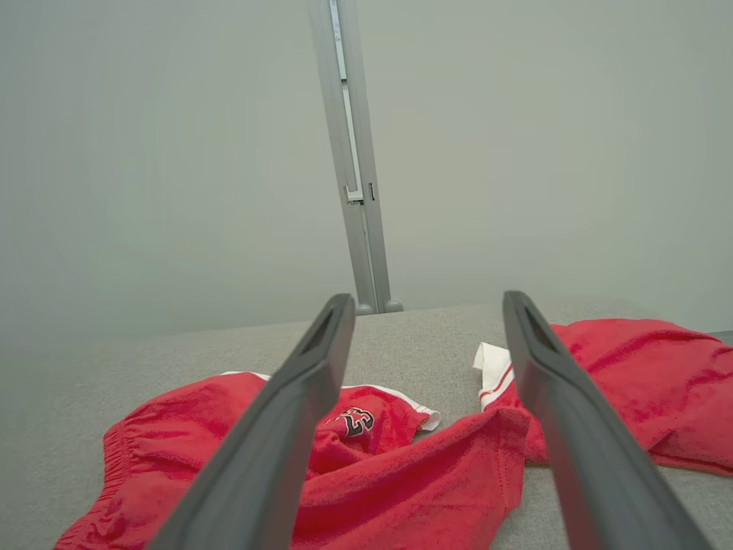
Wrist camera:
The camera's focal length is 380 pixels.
Depth estimate for pixel [714, 39], please. Answer in centimetres. A rough figure will do.
Answer:
59 cm
distance from camera to pixel [545, 59]? Answer in centimetres. A rough figure will do.
Answer:
64 cm
Is pixel [267, 175] more than 110 cm from where the picture was taken?
Answer:
no
When you look at this photo, can you tell me which of the two, pixel [322, 377] or pixel [149, 224], is positioned farther away from the camera that took it?
Answer:
pixel [149, 224]
Along the viewing direction, how far away is pixel [438, 435]? Answer in centimetres. A rough figure will do.
Answer:
23 cm
